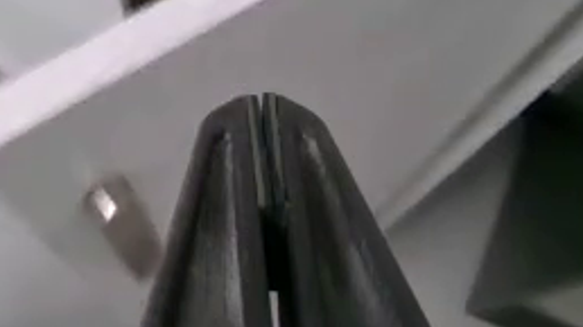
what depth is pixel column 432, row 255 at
1041 mm
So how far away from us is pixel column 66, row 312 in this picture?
984 mm
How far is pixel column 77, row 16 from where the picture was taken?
673 mm
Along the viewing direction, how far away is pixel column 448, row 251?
1044 mm
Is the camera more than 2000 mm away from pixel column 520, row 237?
no
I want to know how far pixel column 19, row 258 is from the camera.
994 mm
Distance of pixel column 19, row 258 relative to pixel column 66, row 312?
101 mm
